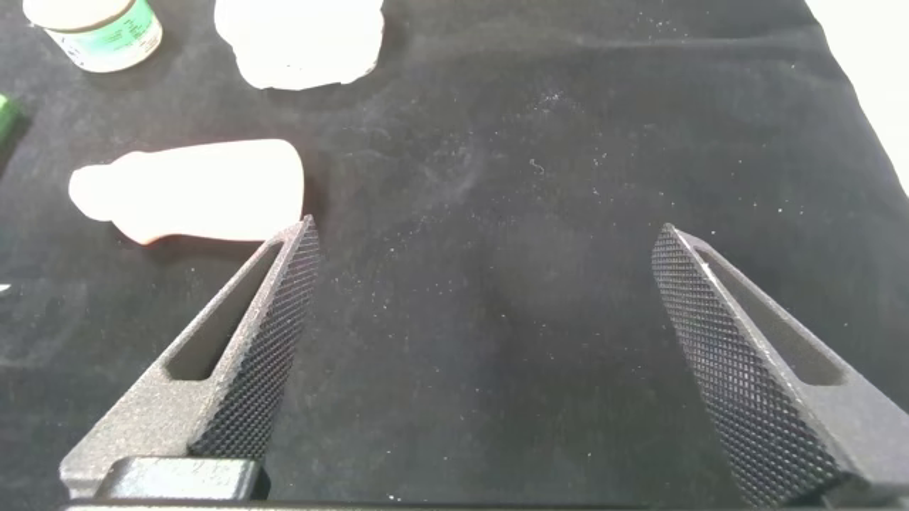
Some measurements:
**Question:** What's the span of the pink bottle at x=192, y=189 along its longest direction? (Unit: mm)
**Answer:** 126 mm

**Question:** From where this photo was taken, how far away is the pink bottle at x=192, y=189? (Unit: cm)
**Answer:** 22.7 cm

